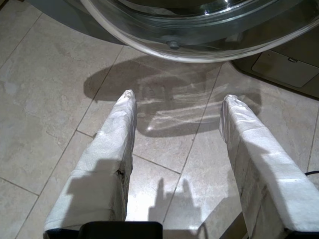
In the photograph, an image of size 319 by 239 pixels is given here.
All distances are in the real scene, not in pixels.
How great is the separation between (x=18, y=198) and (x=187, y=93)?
586mm

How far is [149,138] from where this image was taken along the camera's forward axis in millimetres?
754

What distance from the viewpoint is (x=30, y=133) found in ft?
2.471

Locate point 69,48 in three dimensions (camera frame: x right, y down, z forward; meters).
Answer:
(-0.317, -0.251, 0.860)

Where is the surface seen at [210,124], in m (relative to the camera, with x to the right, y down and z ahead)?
(0.155, 0.013, 0.774)

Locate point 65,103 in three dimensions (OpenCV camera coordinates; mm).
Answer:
(-304, -53, 789)

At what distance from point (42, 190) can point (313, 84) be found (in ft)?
2.786

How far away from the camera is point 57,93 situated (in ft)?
2.628

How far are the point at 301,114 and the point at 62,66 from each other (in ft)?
2.614

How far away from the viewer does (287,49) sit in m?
0.662

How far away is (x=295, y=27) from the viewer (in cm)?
30.8

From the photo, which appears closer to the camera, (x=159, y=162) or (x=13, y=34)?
(x=159, y=162)

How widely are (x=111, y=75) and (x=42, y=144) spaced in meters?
0.306

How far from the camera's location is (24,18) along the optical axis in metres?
0.898

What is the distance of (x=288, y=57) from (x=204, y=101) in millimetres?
267

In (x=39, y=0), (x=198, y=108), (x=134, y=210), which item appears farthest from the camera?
(x=198, y=108)

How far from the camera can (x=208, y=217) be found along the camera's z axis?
679 mm

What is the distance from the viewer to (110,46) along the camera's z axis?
868mm

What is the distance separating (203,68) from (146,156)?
1.165 ft

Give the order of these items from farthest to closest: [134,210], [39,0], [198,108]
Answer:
[198,108], [134,210], [39,0]

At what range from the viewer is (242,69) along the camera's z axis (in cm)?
81.7

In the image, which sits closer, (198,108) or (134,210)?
(134,210)
